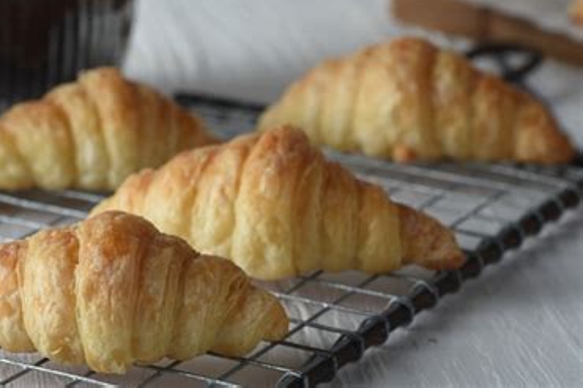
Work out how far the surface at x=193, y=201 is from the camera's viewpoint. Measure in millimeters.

766 mm

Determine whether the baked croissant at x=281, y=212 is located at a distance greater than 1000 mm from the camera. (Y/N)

N

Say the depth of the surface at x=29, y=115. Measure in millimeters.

851 mm

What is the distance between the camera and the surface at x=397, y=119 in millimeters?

875 mm

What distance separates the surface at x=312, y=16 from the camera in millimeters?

1108 mm

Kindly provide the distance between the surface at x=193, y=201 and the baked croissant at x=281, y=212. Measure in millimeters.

32 mm

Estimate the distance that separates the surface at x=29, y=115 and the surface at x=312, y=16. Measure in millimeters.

285 mm

